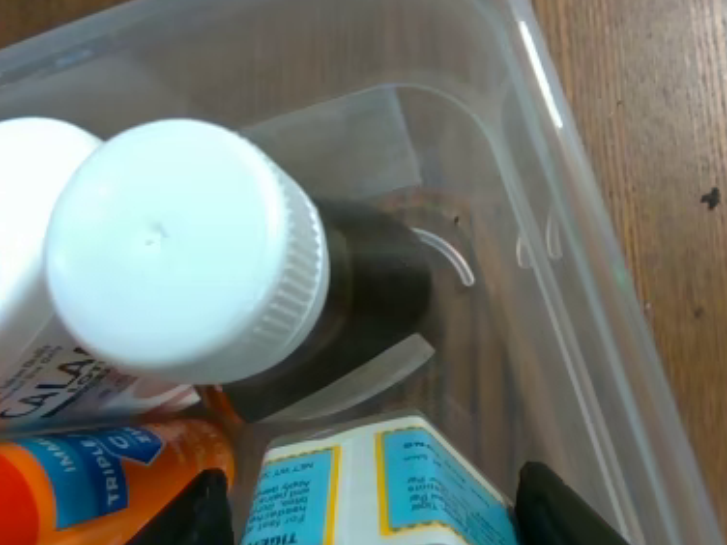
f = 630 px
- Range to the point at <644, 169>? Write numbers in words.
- seven inches
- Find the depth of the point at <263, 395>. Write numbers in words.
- four inches
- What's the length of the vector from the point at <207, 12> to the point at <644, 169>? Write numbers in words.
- six inches
